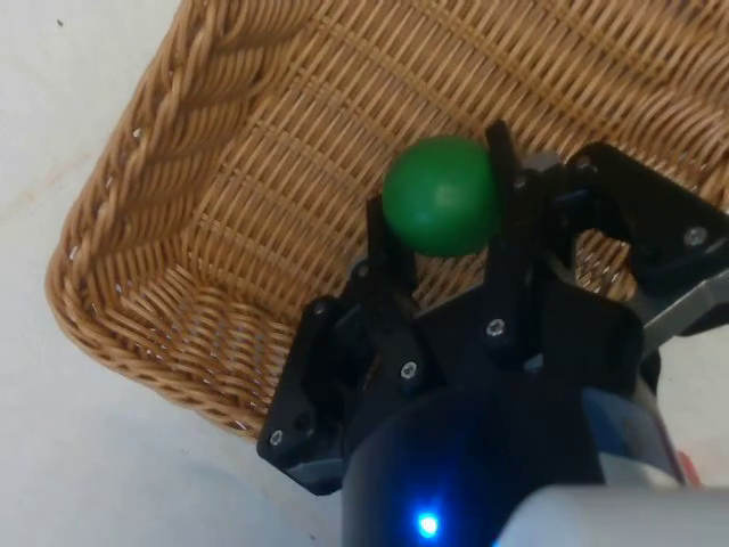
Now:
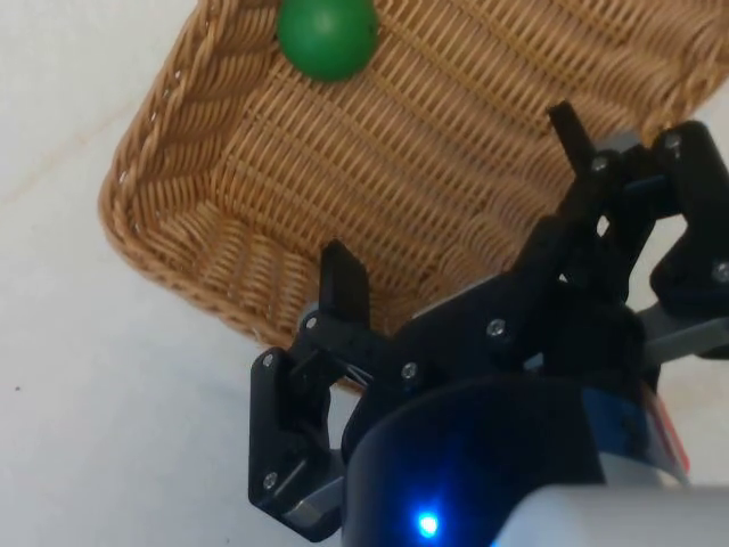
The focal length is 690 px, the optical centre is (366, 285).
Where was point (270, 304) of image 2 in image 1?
[254, 389]
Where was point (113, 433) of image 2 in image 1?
[77, 514]
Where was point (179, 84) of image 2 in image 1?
[139, 145]
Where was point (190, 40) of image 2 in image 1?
[151, 93]
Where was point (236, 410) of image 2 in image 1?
[216, 488]
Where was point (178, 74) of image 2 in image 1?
[137, 133]
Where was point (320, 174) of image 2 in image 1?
[309, 236]
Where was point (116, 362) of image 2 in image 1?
[78, 440]
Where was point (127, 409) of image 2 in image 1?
[92, 489]
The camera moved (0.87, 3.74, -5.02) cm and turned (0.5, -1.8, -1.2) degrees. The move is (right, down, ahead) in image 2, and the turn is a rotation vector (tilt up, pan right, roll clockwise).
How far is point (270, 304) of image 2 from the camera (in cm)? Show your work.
Match in image 1: (254, 389)
Lens distortion: small
With the camera's turn undone = (254, 389) rotated by (-0.5, 1.8, 1.2) degrees = (274, 393)
Parallax in y = 393 - 304 = 89 px
Pixels from centre = 393 - 285 = 108 px
Depth = (focal length * move down - pixels from centre * move ahead) / parallax = (690 * 3.74 - 108 * (-5.02)) / 89 = (2580.6 - (-542.16)) / 89 = 3122.76 / 89 = 35.1 cm
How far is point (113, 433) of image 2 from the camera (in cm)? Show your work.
Match in image 1: (77, 514)
Lens distortion: small
With the camera's turn undone = (77, 514) rotated by (-0.5, 1.8, 1.2) degrees = (97, 512)
Parallax in y = 512 - 433 = 79 px
Pixels from centre = 512 - 285 = 227 px
Depth = (focal length * move down - pixels from centre * move ahead) / parallax = (690 * 3.74 - 227 * (-5.02)) / 79 = (2580.6 - (-1139.54)) / 79 = 3720.14 / 79 = 47.1 cm
